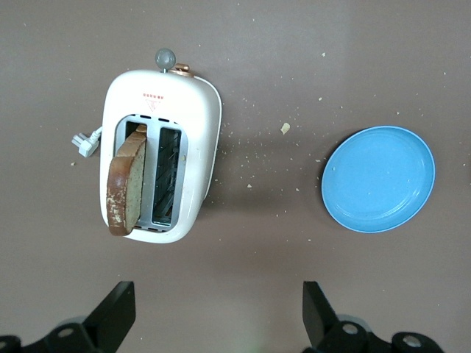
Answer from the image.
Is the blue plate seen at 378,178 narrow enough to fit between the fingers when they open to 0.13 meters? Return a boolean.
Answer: False
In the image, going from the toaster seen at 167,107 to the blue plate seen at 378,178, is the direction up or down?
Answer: Down.
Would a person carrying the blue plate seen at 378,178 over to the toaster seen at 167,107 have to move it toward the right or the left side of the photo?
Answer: Left.
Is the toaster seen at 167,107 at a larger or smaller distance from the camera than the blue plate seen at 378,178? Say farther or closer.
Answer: Closer.
